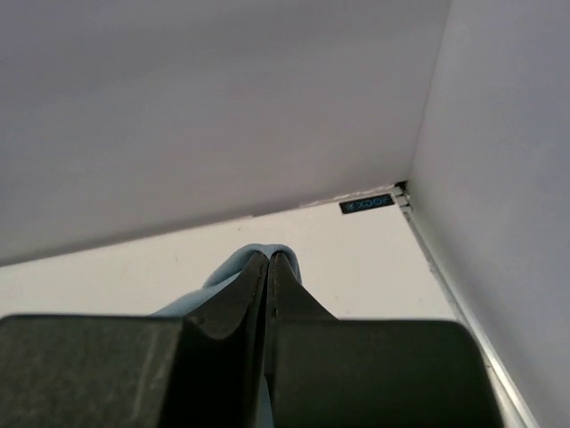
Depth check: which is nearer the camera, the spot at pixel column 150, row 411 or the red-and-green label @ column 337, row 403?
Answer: I can't see the red-and-green label here.
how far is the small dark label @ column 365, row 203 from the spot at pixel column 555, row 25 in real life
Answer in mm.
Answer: 416 mm
